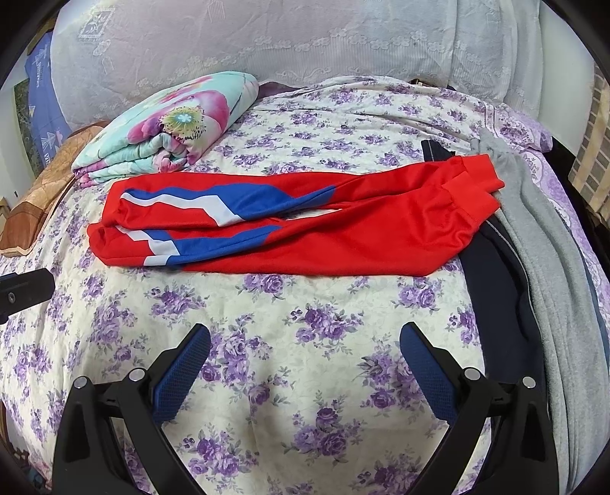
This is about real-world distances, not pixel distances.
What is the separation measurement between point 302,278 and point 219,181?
18.0 centimetres

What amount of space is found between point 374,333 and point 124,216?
340mm

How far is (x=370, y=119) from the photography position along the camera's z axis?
0.42m

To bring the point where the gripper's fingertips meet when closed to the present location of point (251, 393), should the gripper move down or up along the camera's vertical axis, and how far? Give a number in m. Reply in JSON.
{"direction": "down", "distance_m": 0.063}

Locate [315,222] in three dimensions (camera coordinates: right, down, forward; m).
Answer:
(0.011, -0.039, 0.236)

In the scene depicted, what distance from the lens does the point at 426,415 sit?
136 mm

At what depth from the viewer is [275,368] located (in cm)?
16.6

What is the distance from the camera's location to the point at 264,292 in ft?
0.68

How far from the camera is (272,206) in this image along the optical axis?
0.26 m

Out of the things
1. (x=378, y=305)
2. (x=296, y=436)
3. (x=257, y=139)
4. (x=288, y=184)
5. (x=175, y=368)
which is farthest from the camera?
(x=257, y=139)

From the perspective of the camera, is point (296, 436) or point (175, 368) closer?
point (175, 368)

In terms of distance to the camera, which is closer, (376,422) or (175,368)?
(175,368)

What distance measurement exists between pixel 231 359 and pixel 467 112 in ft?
2.17

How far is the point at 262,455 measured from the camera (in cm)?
12.5

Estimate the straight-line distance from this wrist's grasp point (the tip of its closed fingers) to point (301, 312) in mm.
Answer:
64

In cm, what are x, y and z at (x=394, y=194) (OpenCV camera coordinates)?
(10.6, -8.0, 25.5)

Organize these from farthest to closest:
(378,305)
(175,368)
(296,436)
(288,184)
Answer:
(288,184) → (378,305) → (296,436) → (175,368)

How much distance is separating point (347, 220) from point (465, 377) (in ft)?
0.65

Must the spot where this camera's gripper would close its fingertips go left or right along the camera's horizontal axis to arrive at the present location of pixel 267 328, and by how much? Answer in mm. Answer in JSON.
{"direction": "left", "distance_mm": 32}

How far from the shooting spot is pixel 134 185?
11.31 inches

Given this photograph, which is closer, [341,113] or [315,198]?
[315,198]

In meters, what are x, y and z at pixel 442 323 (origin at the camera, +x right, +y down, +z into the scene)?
(0.125, 0.057, 0.182)

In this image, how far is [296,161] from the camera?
0.32m

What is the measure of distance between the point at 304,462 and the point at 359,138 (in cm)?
45.7

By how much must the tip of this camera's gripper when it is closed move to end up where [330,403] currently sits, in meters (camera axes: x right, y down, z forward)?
(0.018, 0.068, 0.020)

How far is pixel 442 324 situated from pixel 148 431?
0.22 meters

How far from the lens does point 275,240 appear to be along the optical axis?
23.4cm
